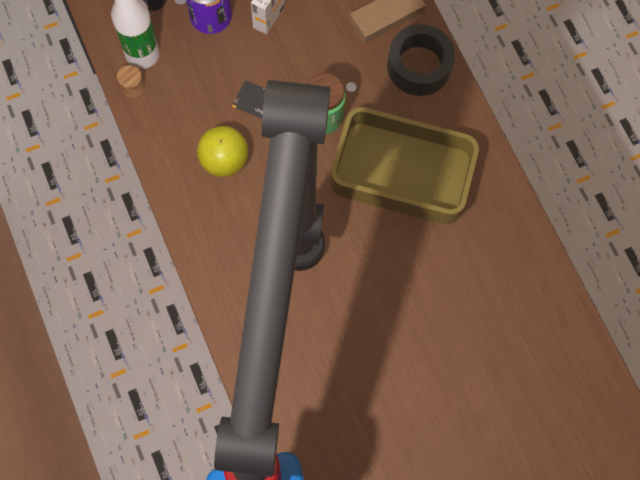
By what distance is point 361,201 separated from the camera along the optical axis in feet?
5.57

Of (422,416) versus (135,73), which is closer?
(422,416)

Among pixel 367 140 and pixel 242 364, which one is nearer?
pixel 242 364

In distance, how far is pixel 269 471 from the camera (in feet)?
3.83

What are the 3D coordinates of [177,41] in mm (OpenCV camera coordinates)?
(-250, -348, 1783)

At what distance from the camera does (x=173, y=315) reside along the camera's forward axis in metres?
2.38

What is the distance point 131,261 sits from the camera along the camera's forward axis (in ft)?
7.93

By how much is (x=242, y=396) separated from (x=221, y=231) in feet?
1.84

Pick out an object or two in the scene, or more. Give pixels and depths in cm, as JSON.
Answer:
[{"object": "box", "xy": [384, 16], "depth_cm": 177.6}]

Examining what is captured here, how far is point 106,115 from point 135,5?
95.3cm

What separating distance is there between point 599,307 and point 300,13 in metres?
1.08

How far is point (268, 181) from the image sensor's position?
1.11m

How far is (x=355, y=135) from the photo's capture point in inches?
68.21

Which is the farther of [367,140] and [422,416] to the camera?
[367,140]

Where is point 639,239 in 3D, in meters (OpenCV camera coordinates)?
(0.771, -0.001, 2.456)

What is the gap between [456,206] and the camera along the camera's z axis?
169.8 centimetres

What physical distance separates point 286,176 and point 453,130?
2.320ft

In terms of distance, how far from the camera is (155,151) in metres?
1.72
